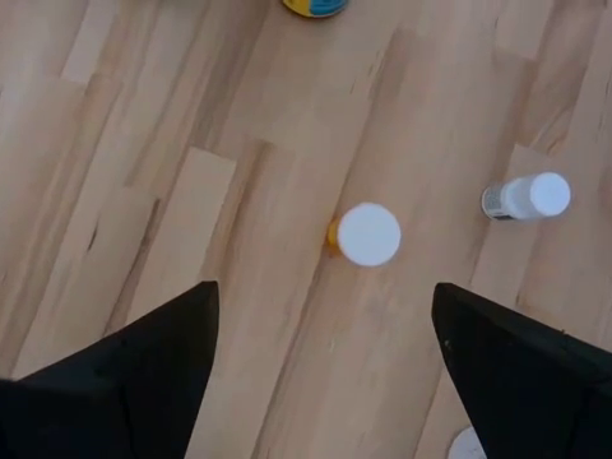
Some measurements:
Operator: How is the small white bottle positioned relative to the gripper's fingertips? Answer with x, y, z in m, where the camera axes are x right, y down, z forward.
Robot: (0.168, -0.046, 0.203)
